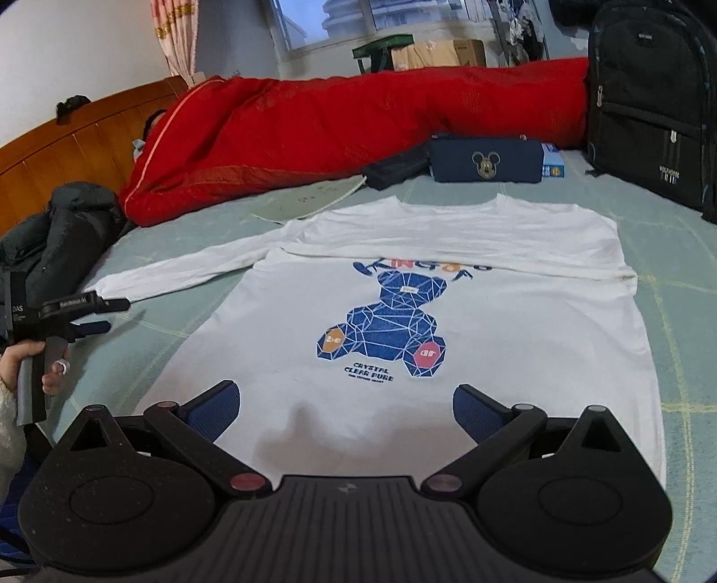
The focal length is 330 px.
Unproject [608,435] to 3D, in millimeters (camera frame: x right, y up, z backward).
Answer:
(69, -33, -63)

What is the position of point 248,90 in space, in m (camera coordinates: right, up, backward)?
(-0.318, 0.712, -0.893)

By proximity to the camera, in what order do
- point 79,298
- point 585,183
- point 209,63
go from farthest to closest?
point 209,63 > point 585,183 > point 79,298

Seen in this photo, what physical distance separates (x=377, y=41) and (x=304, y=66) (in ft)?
2.927

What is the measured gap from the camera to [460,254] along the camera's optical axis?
318 millimetres

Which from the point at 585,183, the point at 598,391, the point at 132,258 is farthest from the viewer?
the point at 132,258

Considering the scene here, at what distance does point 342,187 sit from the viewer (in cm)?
63.0

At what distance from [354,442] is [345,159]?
616 millimetres

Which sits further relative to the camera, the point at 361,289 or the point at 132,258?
the point at 132,258

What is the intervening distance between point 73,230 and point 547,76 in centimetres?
120.3

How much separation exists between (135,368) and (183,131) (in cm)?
80.5

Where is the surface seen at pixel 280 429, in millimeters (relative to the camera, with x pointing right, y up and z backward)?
(-45, -83, -217)

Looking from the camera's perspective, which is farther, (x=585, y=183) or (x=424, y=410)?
(x=585, y=183)

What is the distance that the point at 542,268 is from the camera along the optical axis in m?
0.271

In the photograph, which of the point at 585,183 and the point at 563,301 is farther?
the point at 585,183

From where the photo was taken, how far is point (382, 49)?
4.704ft

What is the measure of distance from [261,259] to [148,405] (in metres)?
0.238

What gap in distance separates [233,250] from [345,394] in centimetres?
35.4

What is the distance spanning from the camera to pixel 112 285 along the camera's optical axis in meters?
0.516

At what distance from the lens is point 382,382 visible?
0.758 ft

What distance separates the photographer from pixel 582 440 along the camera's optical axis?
62mm

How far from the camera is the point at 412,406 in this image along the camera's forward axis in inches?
8.23

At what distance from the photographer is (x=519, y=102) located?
53.1 cm
